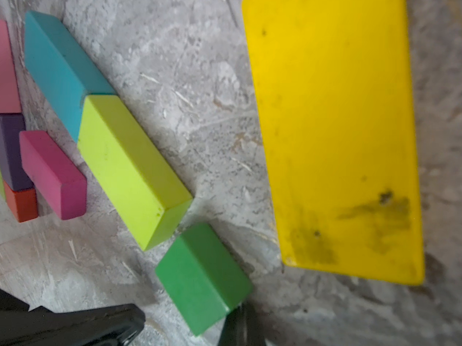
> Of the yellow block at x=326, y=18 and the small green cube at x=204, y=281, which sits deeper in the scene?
The small green cube is further away.
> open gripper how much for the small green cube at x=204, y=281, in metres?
About 0.029 m, judging by the image.
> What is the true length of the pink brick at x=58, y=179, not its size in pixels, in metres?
About 0.066 m.
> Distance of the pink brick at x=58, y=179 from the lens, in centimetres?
Roughly 14.6 cm from the viewpoint.
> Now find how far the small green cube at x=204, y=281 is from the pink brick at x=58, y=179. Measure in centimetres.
Just about 11.9 cm.
